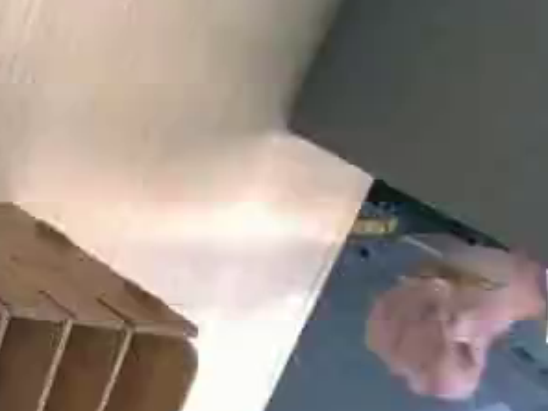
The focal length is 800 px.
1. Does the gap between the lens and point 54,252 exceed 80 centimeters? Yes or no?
No
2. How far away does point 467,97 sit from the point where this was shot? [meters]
Approx. 0.456 meters
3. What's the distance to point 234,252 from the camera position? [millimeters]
Approx. 590 millimeters
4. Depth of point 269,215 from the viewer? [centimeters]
Approx. 60.8 centimeters
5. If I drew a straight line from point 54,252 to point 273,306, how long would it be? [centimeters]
Approx. 33.5 centimeters
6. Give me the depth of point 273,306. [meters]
Approx. 0.672 meters
